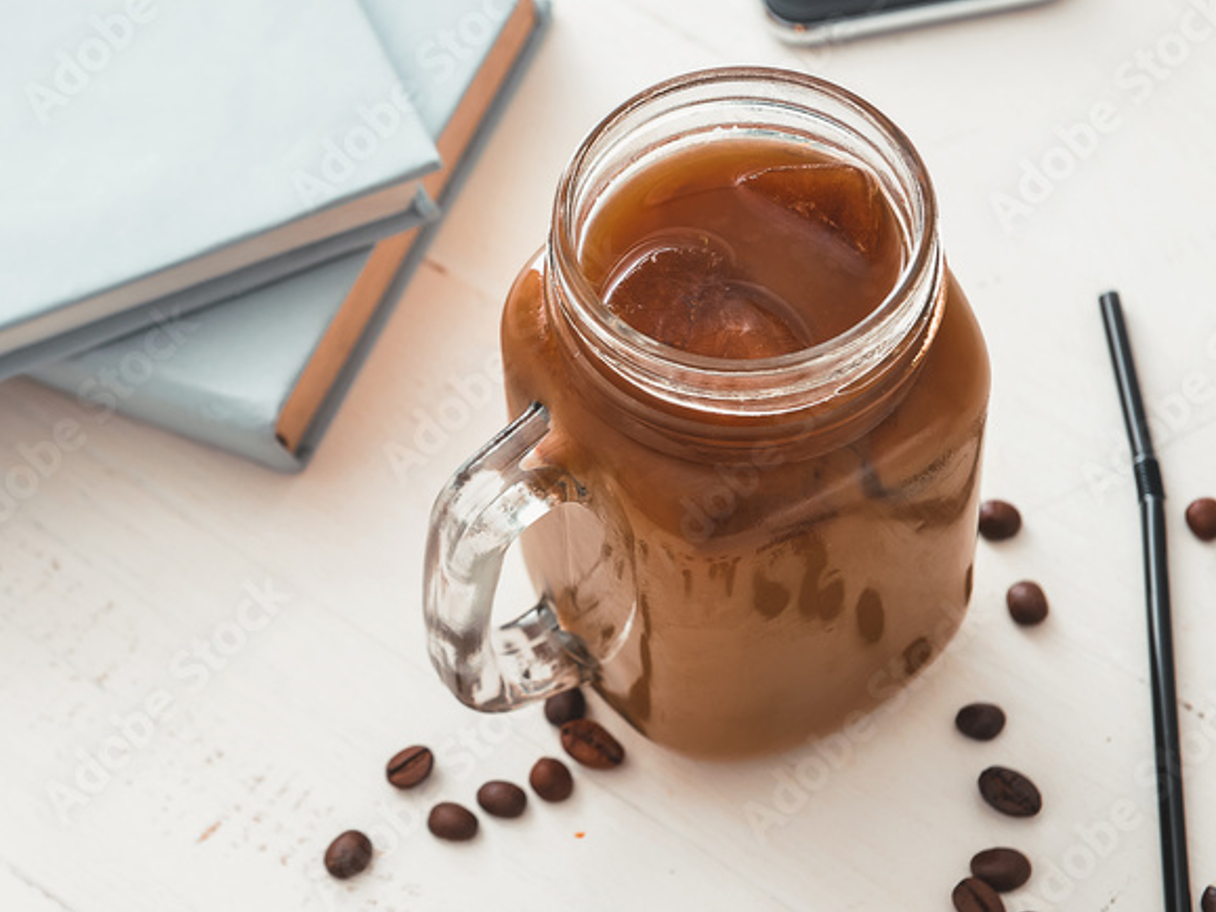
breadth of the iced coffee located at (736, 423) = 9 centimetres
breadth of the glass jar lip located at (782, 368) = 7 centimetres
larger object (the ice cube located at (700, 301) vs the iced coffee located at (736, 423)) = the iced coffee
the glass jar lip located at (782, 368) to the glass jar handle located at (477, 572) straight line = 8 centimetres
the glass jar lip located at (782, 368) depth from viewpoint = 46 centimetres
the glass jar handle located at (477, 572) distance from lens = 52 centimetres
